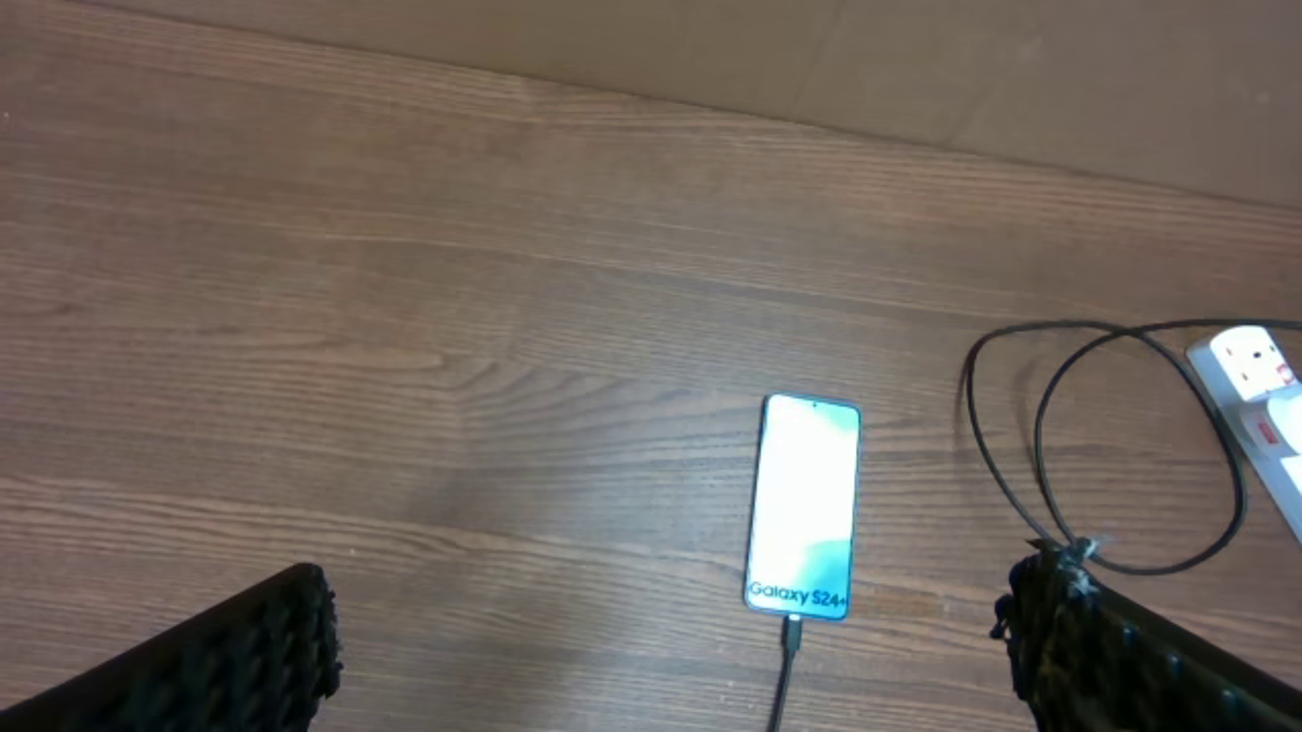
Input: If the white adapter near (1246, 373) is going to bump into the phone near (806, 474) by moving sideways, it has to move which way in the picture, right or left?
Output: left
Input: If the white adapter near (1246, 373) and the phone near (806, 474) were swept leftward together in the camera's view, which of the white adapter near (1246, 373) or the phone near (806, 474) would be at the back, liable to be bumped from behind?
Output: the white adapter
